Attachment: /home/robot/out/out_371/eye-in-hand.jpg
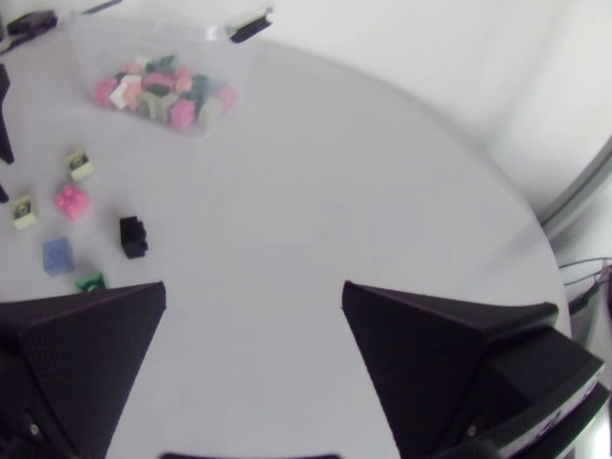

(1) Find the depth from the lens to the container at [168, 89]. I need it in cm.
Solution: approx. 30.3 centimetres
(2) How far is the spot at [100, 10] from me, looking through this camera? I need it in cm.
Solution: approx. 27.1 centimetres
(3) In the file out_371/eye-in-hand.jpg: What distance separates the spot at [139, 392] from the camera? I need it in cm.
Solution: approx. 19.7 centimetres
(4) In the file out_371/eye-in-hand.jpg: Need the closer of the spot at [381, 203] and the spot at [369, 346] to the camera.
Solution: the spot at [369, 346]
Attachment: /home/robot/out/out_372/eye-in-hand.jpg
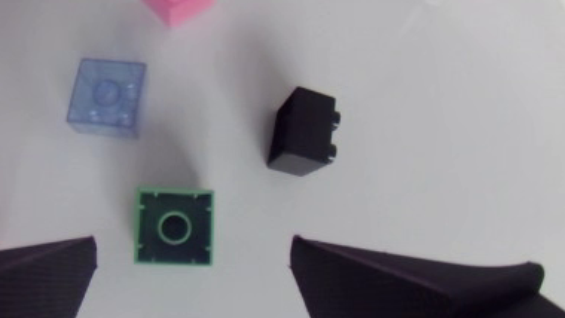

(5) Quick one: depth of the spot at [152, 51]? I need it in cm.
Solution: approx. 16.2 centimetres
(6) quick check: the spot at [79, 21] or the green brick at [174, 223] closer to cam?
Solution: the green brick at [174, 223]
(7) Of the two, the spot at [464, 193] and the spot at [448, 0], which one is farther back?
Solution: the spot at [448, 0]
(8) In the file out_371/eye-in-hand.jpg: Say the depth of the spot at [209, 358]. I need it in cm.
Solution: approx. 23.5 centimetres
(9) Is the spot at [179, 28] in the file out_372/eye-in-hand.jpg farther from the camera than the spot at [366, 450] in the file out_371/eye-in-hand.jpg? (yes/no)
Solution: no
